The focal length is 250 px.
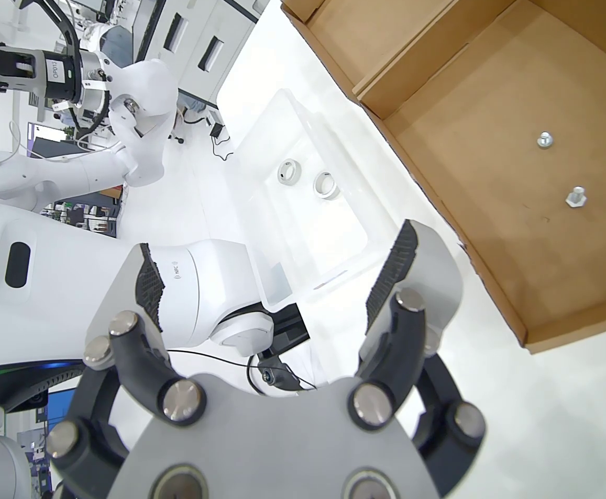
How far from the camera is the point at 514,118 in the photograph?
260 millimetres

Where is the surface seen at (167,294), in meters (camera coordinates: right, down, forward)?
(-0.245, 0.082, 0.435)

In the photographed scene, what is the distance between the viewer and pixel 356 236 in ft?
1.270

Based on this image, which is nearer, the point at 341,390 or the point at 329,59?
the point at 341,390

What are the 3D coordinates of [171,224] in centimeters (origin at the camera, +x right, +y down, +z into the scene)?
(-145.4, -26.8, 260.9)

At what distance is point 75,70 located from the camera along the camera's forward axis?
259mm

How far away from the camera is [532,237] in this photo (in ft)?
0.827

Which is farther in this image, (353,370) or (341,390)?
(353,370)

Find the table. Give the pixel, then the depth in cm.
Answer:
(507,409), 26.3 cm

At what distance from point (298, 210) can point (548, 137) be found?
0.344 m

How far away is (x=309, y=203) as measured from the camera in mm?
451

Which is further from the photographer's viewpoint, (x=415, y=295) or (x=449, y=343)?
(x=449, y=343)

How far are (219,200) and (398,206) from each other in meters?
1.848

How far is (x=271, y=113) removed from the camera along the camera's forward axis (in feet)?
1.302

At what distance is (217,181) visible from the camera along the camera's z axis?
2.009 meters

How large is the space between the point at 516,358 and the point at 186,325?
1.575 ft

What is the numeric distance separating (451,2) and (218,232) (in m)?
1.926

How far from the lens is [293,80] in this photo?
489 millimetres
